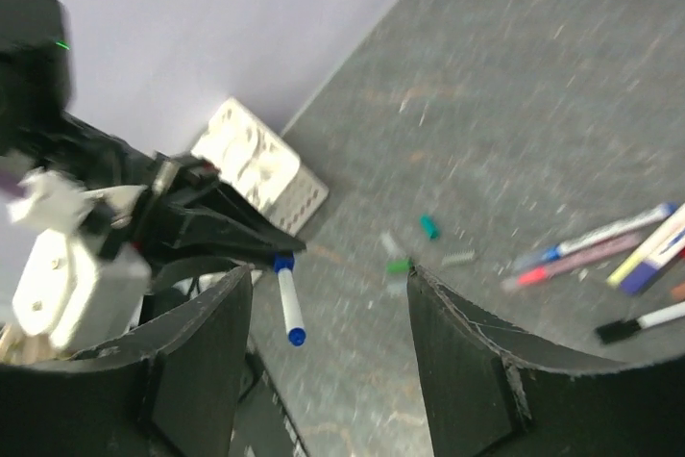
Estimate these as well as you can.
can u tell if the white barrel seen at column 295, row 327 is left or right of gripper It's left for the white barrel seen at column 295, row 327.
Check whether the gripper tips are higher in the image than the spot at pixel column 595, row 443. Yes.
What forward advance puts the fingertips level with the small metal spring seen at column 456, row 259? I'd say 17.5 cm.
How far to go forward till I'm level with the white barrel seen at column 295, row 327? Approx. 1.5 cm.
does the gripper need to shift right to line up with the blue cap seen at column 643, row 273 yes
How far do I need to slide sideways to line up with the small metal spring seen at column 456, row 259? Should be 13.4 cm right.
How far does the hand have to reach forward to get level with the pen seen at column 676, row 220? Around 13.6 cm forward.
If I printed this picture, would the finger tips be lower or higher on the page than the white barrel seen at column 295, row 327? The finger tips are higher in the picture.
